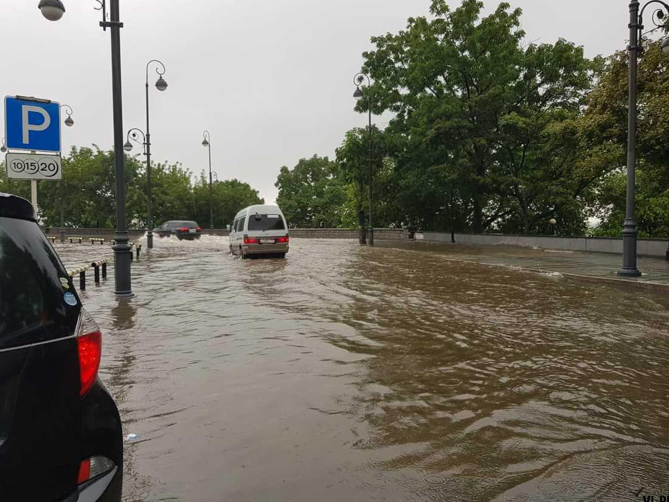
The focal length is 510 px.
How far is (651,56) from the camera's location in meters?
18.7

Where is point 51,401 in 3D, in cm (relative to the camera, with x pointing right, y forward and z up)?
(-107, 197, -57)

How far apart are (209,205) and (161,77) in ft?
141

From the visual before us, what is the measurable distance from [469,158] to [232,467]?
105 ft

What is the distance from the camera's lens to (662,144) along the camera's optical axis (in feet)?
61.3

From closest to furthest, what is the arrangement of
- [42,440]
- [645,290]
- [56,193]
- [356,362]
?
[42,440], [356,362], [645,290], [56,193]

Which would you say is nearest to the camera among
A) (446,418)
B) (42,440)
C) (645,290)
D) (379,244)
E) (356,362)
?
(42,440)

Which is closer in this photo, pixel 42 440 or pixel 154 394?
pixel 42 440

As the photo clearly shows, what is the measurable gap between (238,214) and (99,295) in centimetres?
1377

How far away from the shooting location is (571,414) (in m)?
4.24

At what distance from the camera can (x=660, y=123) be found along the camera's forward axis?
17.0 metres

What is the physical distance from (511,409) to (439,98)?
3284cm

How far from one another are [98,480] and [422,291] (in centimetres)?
1011

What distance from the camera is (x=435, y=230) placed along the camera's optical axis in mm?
41868

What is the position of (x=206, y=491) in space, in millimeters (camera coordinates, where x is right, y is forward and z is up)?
(-755, 3063, -1423)

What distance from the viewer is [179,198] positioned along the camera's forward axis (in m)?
65.2

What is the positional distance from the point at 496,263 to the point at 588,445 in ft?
50.3

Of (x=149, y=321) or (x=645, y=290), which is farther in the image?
(x=645, y=290)

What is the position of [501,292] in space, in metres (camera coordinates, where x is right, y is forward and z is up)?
(3.77, 11.53, -0.93)

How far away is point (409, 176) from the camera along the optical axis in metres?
35.2

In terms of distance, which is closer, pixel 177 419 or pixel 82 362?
pixel 82 362

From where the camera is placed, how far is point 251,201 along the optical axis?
7115 cm

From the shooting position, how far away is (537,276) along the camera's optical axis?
1471cm
